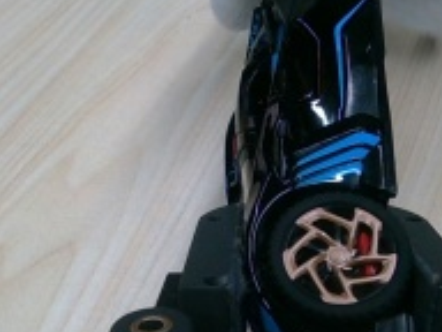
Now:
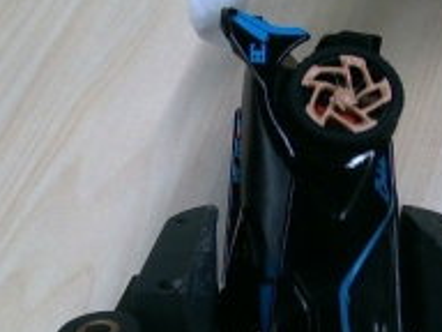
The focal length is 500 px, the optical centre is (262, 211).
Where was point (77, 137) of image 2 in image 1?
[76, 134]
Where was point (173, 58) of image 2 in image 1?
[172, 75]
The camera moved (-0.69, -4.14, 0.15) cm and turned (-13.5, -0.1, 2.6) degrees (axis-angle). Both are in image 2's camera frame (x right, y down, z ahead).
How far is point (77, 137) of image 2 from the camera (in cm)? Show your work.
Match in image 1: (76, 134)
Lens distortion: small
With the camera's turn undone = (76, 134) rotated by (13.5, 0.1, -2.6) degrees = (59, 16)
Disparity in y = 16 − 137 = -121 px
Pixels from centre = 16 − 211 = -195 px
Depth = (focal length × move down − pixels from centre × move ahead) ÷ disparity = (500 × (-4.14) − (-195) × 0.15) ÷ (-121) = (-2070 − (-29.25)) ÷ (-121) = -2040.75 ÷ (-121) = 16.9 cm
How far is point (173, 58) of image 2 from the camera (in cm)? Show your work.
Match in image 1: (172, 75)
Lens distortion: small
With the camera's turn undone = (172, 75) rotated by (13.5, 0.1, -2.6) degrees = (155, -58)
Disparity in y = -58 − 58 = -116 px
Pixels from centre = -58 − 211 = -269 px
Depth = (focal length × move down − pixels from centre × move ahead) ÷ disparity = (500 × (-4.14) − (-269) × 0.15) ÷ (-116) = (-2070 − (-40.35)) ÷ (-116) = -2029.65 ÷ (-116) = 17.5 cm
